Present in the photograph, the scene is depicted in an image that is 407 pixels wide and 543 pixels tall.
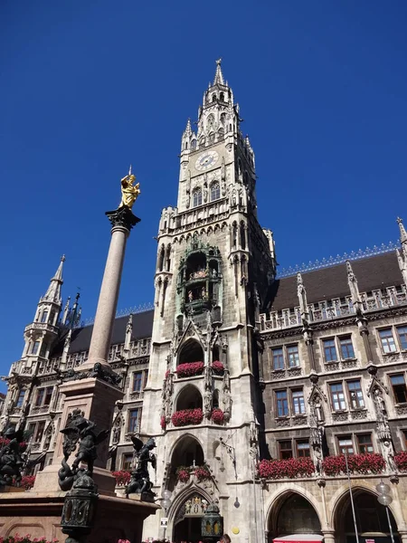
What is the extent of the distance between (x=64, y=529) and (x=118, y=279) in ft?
35.2

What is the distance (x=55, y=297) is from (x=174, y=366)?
21.2 meters

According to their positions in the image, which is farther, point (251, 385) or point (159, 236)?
point (159, 236)

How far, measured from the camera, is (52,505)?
9.81m

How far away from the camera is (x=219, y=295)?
31500mm

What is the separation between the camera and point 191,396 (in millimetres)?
29078

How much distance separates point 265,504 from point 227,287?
15.0 m

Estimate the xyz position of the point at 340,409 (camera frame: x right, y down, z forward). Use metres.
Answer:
(8.61, 8.66, 25.19)

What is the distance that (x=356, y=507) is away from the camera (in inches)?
920

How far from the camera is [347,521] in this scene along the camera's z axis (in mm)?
23328

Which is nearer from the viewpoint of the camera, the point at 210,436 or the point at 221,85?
the point at 210,436

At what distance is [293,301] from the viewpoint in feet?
107

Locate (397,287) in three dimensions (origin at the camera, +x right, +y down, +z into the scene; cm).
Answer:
(1362, 111, 2816)

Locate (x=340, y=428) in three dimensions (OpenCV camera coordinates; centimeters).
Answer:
(838, 960, 2453)

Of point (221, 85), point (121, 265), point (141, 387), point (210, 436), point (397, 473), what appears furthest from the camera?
point (221, 85)

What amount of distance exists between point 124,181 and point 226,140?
24.9 metres

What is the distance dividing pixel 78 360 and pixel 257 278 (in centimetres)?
1848

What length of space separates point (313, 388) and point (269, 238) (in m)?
21.7

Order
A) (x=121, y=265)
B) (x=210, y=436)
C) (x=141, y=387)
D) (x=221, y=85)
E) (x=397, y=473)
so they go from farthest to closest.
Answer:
(x=221, y=85)
(x=141, y=387)
(x=210, y=436)
(x=397, y=473)
(x=121, y=265)

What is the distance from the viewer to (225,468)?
24.3 m

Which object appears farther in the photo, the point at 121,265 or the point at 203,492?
the point at 203,492

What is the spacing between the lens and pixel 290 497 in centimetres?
2450

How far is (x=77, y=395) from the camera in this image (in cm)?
1373
